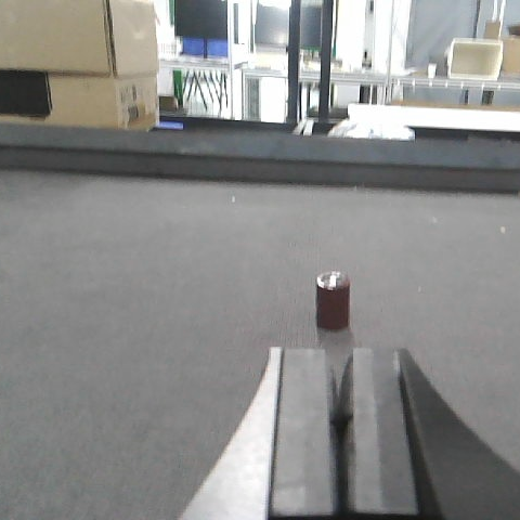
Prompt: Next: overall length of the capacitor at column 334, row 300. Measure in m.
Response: That's around 0.051 m.

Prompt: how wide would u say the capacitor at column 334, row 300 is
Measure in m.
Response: I'd say 0.028 m.

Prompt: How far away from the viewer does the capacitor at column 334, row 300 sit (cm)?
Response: Approximately 45.2 cm.

